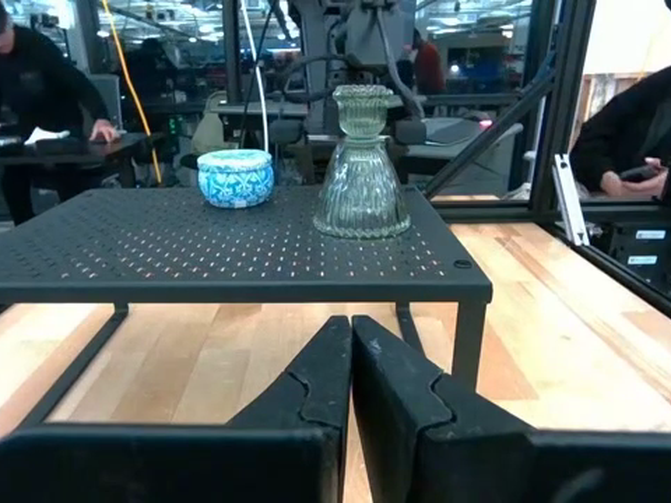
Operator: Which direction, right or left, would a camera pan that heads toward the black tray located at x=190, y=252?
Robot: left
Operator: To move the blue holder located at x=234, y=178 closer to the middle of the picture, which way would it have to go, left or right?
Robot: right
